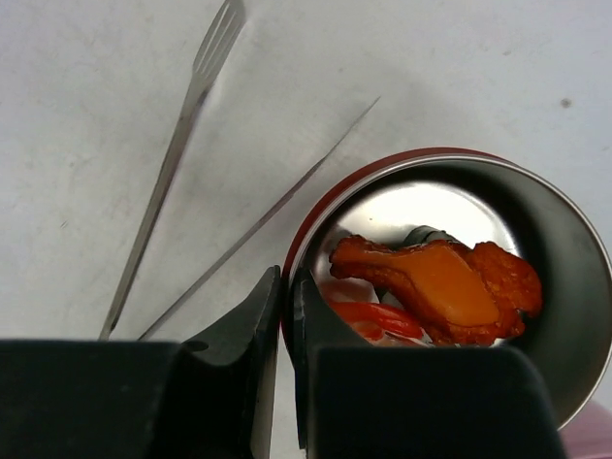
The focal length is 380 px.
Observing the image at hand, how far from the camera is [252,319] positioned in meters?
0.094

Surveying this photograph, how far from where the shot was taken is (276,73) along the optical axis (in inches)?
10.61

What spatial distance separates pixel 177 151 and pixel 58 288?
14.0 cm

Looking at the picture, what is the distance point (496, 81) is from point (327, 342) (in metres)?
0.263

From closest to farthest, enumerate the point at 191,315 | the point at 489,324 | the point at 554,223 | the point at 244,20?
the point at 489,324 < the point at 554,223 < the point at 244,20 < the point at 191,315

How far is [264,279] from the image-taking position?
130mm

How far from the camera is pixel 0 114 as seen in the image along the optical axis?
0.899 ft

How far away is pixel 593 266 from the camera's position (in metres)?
0.133

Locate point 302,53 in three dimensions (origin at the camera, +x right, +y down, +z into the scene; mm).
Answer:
(-3, -124, 268)

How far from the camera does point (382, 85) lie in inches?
10.61

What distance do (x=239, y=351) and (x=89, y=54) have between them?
0.284 meters

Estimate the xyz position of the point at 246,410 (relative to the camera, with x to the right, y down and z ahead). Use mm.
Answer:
(-12, 36, 74)

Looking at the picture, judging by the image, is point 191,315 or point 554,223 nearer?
point 554,223

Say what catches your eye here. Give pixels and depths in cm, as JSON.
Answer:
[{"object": "round metal bowl", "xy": [567, 239], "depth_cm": 13.9}, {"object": "food", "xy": [440, 287], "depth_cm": 12.4}]

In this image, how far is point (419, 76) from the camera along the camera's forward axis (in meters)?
0.269

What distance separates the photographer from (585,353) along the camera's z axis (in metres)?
0.135

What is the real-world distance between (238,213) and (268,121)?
0.229 ft

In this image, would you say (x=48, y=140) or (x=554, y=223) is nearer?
(x=554, y=223)
